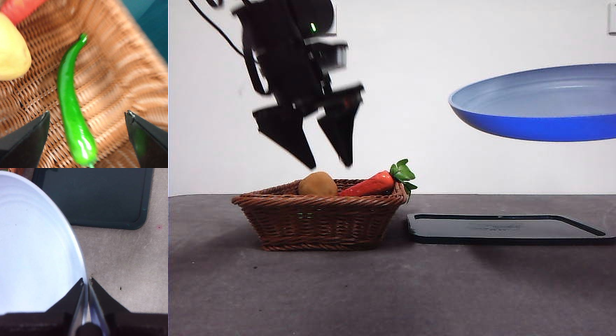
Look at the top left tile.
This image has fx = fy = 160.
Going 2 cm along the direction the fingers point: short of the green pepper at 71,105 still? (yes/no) Yes.
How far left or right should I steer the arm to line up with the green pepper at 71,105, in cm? It's 2.0 cm left.
